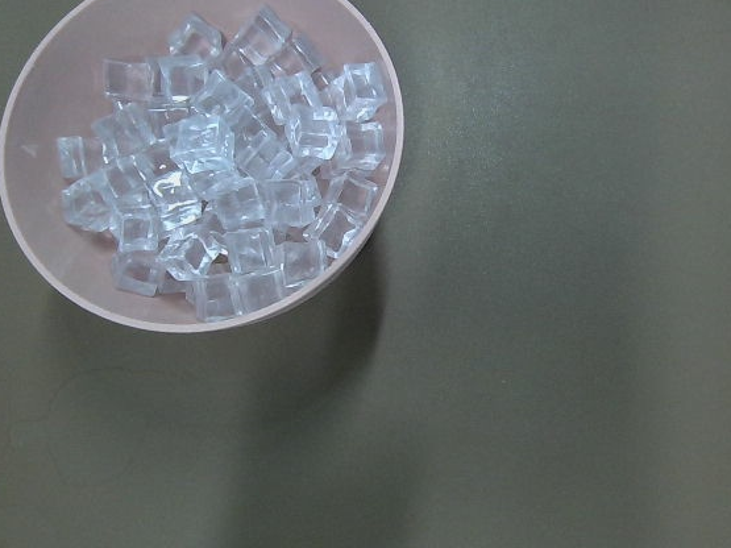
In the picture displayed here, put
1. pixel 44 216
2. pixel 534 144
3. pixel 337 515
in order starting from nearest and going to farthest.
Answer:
1. pixel 44 216
2. pixel 337 515
3. pixel 534 144

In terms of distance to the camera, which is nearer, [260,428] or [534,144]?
[260,428]

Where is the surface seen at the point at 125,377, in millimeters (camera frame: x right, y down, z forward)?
(-144, 62, 372)

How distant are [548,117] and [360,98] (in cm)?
14.3

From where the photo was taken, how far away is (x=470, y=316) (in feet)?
1.195

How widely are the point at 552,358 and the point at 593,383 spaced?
0.027 metres

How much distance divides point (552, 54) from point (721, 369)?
225 mm

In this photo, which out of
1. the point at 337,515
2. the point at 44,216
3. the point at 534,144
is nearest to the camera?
the point at 44,216

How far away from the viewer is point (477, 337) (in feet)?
1.184

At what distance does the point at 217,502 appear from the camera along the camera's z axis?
350 millimetres

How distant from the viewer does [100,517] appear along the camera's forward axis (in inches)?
13.90

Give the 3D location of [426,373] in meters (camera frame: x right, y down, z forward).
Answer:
(0.036, 0.059, 0.358)

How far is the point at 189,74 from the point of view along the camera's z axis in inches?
13.69

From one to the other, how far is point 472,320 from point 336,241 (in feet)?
0.326

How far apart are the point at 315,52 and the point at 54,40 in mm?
136

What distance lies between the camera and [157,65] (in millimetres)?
351

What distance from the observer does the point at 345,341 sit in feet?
1.201

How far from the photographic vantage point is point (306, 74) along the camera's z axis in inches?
13.53

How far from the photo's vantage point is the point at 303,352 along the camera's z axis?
36.7cm

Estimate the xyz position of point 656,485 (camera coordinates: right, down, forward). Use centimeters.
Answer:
(16.2, 11.8, 33.4)

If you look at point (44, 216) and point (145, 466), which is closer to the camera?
point (44, 216)

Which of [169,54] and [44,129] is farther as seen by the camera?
[169,54]

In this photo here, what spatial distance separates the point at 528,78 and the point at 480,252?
0.125 meters
